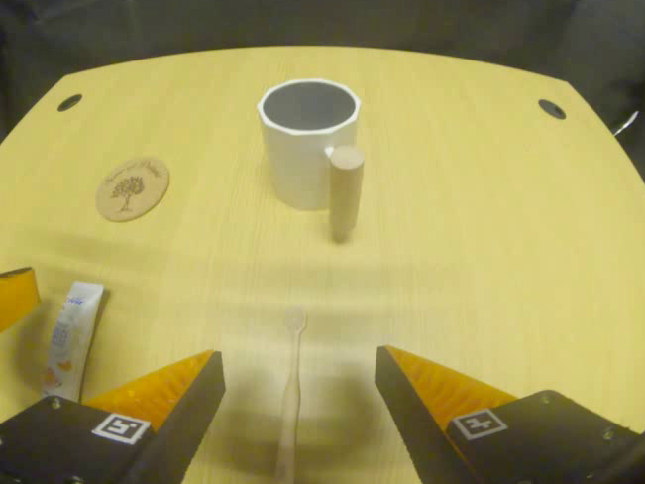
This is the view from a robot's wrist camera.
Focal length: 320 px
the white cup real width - 67 millimeters
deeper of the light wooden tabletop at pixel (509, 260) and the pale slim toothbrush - the light wooden tabletop
